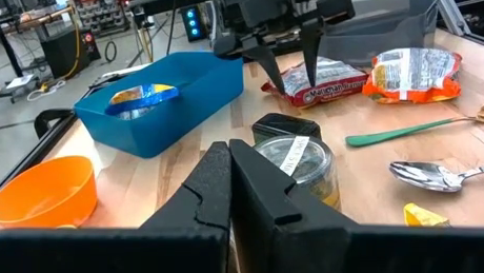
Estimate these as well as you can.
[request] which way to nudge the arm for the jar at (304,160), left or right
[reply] In the photo, the jar at (304,160) is found to the right of the gripper.
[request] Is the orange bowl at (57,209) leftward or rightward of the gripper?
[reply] With respect to the fingers, the orange bowl at (57,209) is located on the left.
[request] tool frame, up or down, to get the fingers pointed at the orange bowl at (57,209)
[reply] In the gripper's own frame, pointing straight at the orange bowl at (57,209) requires the gripper to move down.
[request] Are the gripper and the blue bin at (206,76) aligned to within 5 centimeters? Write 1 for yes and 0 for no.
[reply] 0
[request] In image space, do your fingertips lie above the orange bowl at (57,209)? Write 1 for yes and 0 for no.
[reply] 1.
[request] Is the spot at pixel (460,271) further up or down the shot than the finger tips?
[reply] The spot at pixel (460,271) is further down in the shot.
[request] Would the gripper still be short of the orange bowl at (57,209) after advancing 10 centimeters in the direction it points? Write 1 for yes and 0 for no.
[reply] 1
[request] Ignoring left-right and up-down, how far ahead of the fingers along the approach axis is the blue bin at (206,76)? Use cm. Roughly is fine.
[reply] In the pointing direction, the distance still to close between the jaws and the blue bin at (206,76) is 41 centimeters.
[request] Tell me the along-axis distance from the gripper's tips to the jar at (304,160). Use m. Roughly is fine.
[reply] The approach depth from the fingertips to the jar at (304,160) is about 0.08 meters.
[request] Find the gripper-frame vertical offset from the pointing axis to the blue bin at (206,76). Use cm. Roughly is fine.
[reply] In the tool frame, the vertical correction needed to align with the blue bin at (206,76) is 10 centimeters down.
